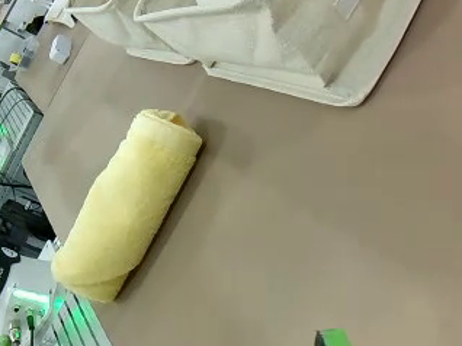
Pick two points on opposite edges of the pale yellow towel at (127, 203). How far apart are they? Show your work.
True span: about 8.6 cm
Opposite edges: (92, 184), (162, 223)
Span in the image = sqrt((162 - 92)^2 + (223 - 184)^2) = 80 px
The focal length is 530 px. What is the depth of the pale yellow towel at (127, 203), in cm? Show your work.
Depth = focal length * true span / span in the image = 530 * 8.6 / 80 = 57.0 cm
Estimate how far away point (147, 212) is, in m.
0.55
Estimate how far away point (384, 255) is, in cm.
33.4
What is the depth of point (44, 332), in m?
1.04
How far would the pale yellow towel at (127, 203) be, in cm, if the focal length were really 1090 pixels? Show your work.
Depth = focal length * true span / span in the image = 1090 * 8.6 / 80 = 117.2 cm
